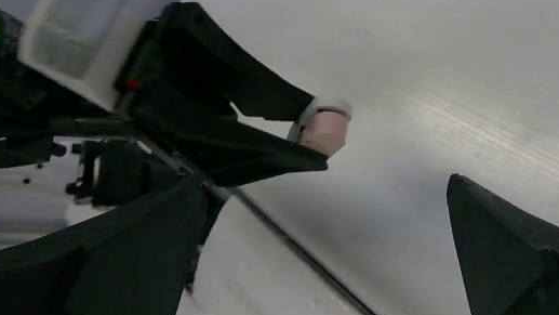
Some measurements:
Question: The pinkish eraser at pixel x=323, y=134 width? Measure in mm. A rough figure will do. Leave out the unit.
Answer: 25

Question: Estimate how far from the lens the pinkish eraser at pixel x=323, y=134 is. Measure in mm. A rough figure will do. Leave out the unit.
Answer: 258

